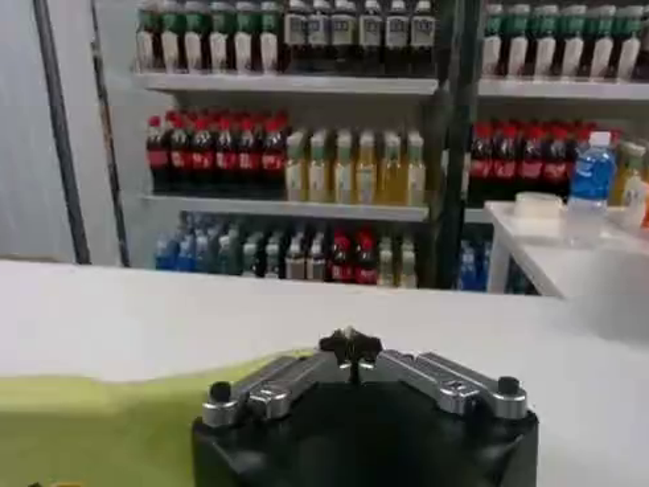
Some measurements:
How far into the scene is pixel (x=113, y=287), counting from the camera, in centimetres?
60.4 cm.
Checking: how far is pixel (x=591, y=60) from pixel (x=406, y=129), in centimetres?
58.1 cm.
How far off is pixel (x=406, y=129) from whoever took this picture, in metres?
1.533 m.
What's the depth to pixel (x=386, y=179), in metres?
1.286 m.
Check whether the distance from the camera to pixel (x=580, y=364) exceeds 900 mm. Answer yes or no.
No.
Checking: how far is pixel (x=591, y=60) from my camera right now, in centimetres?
116.8 cm.
